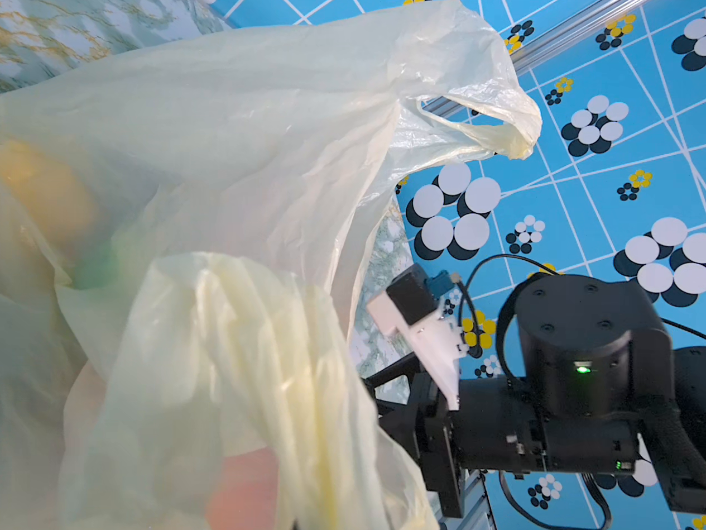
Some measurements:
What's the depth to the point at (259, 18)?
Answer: 22.8 inches.
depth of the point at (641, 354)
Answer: 8.3 inches.
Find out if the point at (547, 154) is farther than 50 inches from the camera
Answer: Nope.
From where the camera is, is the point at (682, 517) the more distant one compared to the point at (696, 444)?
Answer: Yep.
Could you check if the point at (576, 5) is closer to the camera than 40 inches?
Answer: Yep.
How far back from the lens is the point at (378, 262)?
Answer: 27.9 inches.
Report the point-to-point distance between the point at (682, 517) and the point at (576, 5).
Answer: 33.2 inches.
